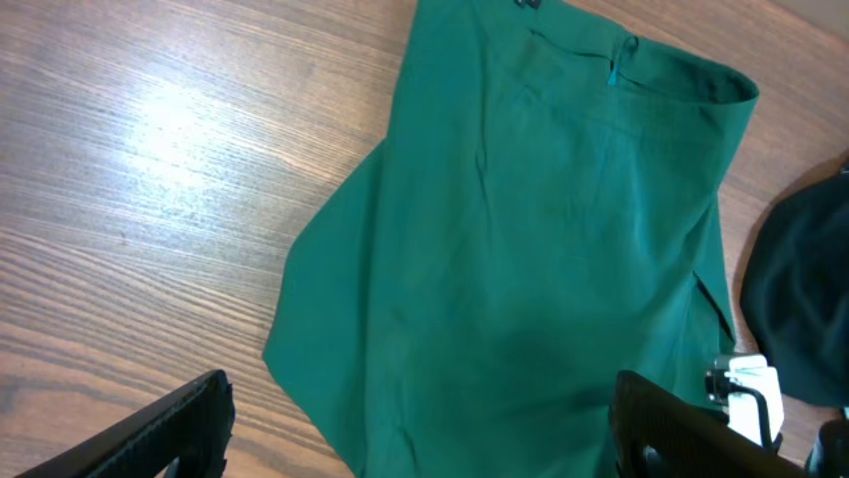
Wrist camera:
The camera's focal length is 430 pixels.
Query: From this vantage point, how far off is the green cloth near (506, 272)? Roughly is fine.
Result: 410mm
Query: Which way is the green cloth from the fingertips, left or right, and how far? Roughly is fine.
Result: 77mm right
